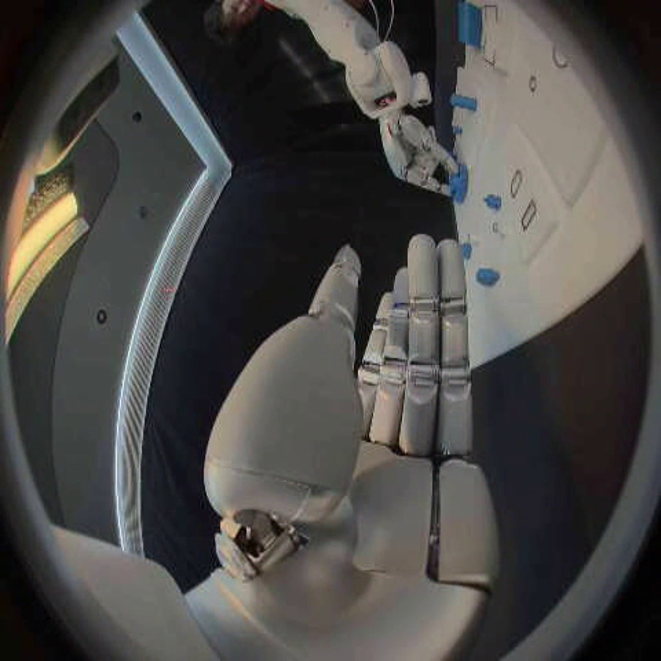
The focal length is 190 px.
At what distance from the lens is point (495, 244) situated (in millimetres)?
169

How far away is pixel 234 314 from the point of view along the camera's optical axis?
2.606 feet

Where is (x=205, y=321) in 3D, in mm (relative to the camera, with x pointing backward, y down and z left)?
(-836, -41, 648)

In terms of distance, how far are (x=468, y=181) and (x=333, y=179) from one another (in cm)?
81.5

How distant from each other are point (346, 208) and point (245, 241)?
21.55 inches

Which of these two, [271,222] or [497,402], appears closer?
[497,402]

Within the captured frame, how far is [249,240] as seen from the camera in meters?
0.908

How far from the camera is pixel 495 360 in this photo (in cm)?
16.8

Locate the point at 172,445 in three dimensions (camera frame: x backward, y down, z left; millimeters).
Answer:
(-704, 475, 835)

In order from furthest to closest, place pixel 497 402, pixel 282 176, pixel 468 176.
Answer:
pixel 282 176, pixel 468 176, pixel 497 402

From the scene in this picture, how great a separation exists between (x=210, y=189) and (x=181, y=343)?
0.960 metres

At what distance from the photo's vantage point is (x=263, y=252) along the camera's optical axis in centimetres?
85.4

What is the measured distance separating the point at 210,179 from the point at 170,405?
1291 millimetres

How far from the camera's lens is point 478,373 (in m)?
0.205

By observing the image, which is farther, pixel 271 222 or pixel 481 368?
pixel 271 222

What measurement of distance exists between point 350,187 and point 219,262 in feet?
2.536

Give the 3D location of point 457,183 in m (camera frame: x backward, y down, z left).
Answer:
(-0.257, -0.212, -0.223)

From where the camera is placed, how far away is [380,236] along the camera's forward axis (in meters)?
0.713

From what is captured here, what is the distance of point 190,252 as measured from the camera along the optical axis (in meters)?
1.059

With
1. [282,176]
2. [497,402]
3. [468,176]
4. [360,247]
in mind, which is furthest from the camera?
[282,176]

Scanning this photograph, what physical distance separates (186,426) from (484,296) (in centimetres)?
112.1

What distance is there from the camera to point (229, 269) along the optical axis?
2.918ft

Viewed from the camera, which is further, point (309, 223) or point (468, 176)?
point (309, 223)
